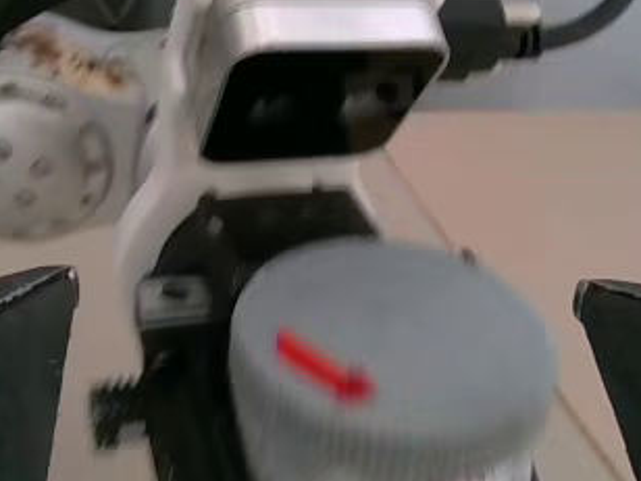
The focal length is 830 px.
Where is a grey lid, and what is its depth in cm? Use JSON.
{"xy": [456, 357], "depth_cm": 10.8}
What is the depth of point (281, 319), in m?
0.116
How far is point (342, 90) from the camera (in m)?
0.140
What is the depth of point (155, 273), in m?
0.170
